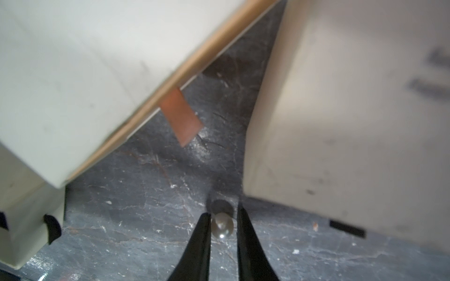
TCP lateral offset to the cream jewelry box at column 73, row 72 (cm; positive means left) ... 3.6
camera range to the small pearl earring at column 222, row 226 (cm) ... 9.4
